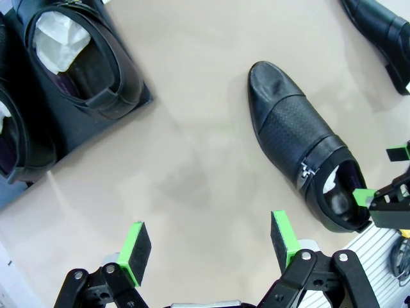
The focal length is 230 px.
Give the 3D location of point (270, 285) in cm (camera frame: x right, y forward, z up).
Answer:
(11.0, 34.7, -21.7)

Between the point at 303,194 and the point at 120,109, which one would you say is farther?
the point at 303,194

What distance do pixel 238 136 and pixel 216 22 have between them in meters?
0.19

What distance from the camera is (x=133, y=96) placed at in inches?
8.49

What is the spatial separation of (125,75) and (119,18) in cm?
21.4

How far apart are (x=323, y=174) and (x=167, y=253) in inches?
9.95

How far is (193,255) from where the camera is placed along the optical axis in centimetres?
34.1

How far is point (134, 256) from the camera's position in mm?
108

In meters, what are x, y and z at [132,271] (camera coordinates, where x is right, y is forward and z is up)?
(-0.036, 0.100, -0.055)

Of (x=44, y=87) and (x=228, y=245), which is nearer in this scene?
(x=44, y=87)

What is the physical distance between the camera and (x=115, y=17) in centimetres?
32.1

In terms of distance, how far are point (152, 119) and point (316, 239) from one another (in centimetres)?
33.0

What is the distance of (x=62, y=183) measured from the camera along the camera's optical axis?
331 millimetres

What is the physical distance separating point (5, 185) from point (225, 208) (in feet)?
1.15

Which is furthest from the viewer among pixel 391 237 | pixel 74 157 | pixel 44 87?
pixel 391 237

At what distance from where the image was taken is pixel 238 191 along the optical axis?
0.34 meters

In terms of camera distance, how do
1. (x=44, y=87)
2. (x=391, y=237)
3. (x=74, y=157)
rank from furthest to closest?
(x=391, y=237)
(x=74, y=157)
(x=44, y=87)

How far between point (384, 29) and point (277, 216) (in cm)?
40.8

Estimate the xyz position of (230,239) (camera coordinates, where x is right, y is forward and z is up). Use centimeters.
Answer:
(3.7, 34.1, -12.4)

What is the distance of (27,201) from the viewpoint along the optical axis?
330 millimetres

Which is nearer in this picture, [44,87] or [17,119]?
[17,119]

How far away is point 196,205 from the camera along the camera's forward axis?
1.109 ft

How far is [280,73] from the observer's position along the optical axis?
30.3cm
